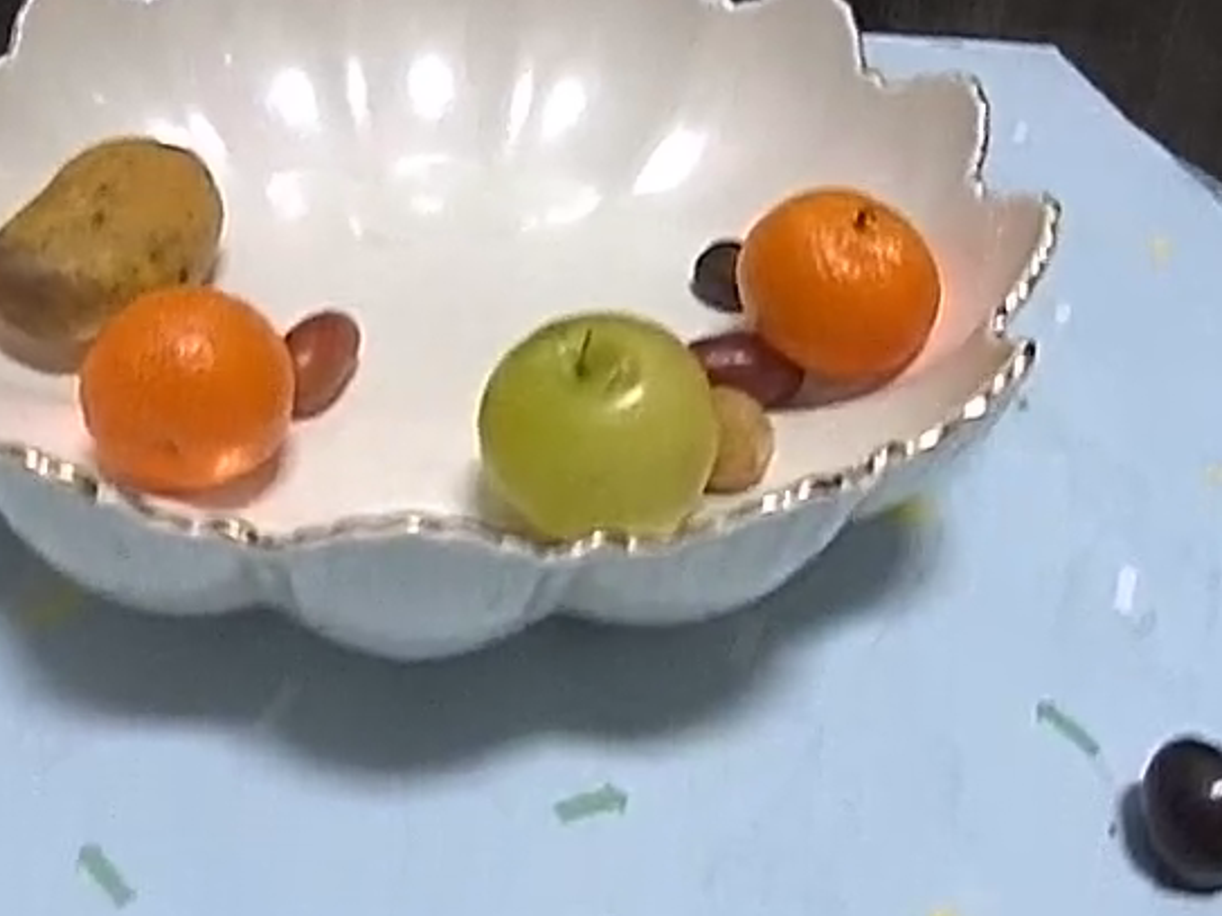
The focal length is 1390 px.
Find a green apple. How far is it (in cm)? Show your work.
Pixel: (599, 426)
Opposite edges: (488, 382), (705, 486)
Size in the image = √((705 − 488)² + (486 − 382)²) = 241 px
Physical size ≈ 4.7 cm
Distance = focal length × physical size ÷ size in the image = 1390 × 4.7 ÷ 241 = 27.1 cm
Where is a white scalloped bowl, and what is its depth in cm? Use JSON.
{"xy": [435, 32], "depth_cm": 39.1}
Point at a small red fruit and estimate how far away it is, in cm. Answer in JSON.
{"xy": [327, 363], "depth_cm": 31.6}
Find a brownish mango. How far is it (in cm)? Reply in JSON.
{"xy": [97, 219], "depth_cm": 31.5}
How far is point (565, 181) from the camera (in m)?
0.386
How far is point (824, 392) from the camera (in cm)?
31.1
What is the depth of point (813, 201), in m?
0.295
